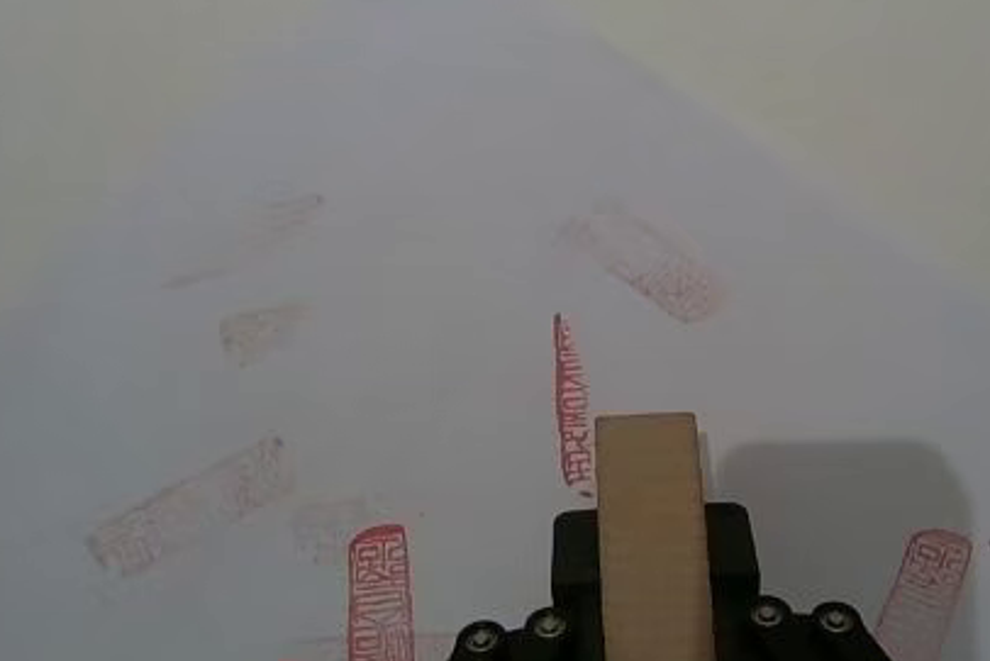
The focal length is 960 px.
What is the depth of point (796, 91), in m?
0.205
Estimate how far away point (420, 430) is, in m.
0.192
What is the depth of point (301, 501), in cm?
19.0
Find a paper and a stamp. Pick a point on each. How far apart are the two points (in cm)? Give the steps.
Paper: at (171, 562), depth ≈ 18.8 cm
Stamp: at (198, 506), depth ≈ 19.1 cm
Gap across the image ≈ 1.1 cm
Depth gap = 19.1 - 18.8 = 0.3 cm
Distance = √(gap across the image² + depth gap²) = √(1.1² + 0.3²) = 1.1 cm
